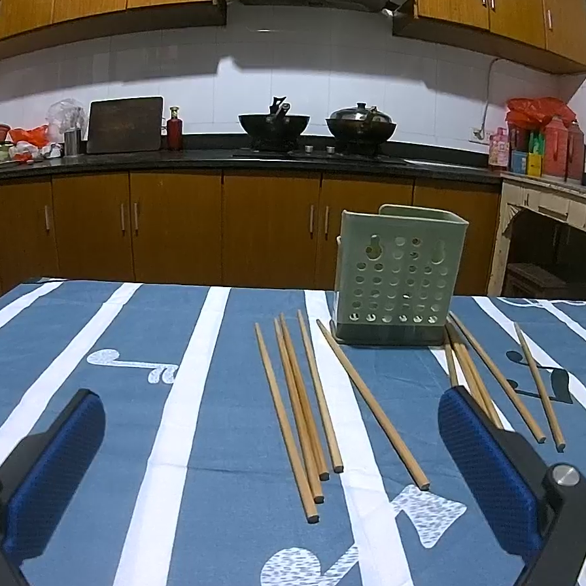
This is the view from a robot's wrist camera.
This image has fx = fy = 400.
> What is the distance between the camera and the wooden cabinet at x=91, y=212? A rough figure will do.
Looks like 1546 mm.
